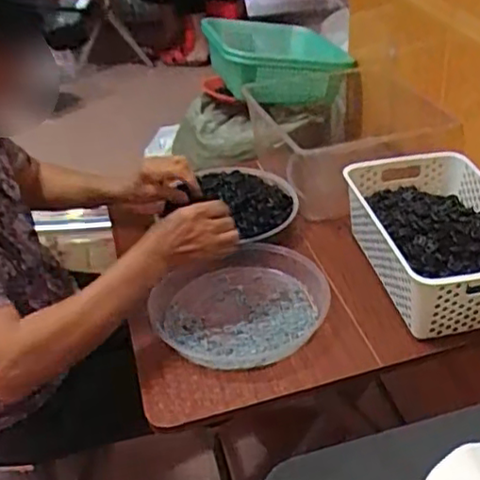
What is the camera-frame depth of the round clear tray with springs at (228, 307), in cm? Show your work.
Opposite edges: (146, 303), (331, 303)
Actual size parallel to the image plane ~ 25.2 cm
Size in the image = 331 - 146 = 185 px
Focal length ~ 640 px
Distance from the camera = focal length * actual size / size in the image = 640 * 25.2 / 185 = 87.2 cm
